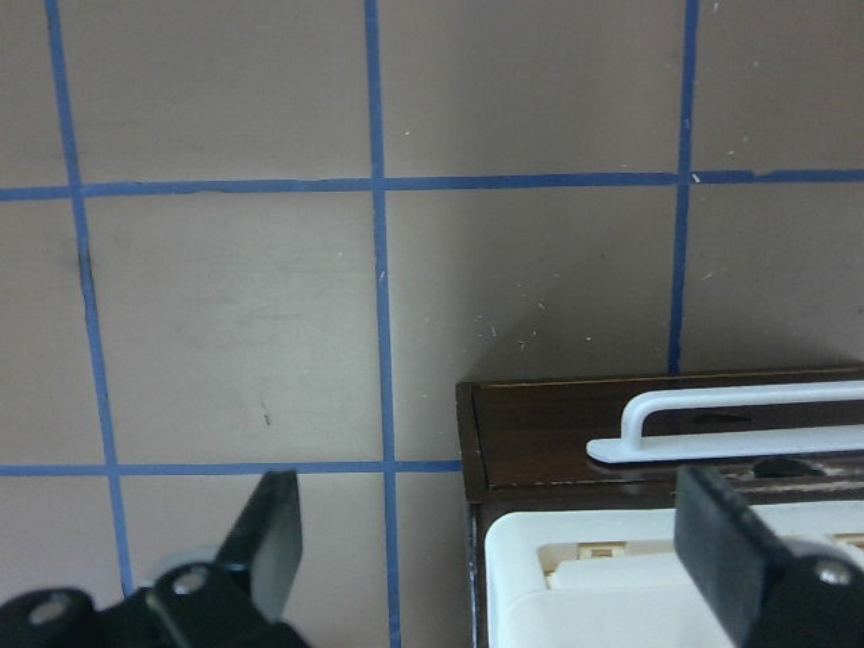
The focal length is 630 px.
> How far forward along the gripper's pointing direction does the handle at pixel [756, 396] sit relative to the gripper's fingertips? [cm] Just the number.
20.6
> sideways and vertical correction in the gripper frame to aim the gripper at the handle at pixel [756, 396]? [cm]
right by 16.6, down by 4.7
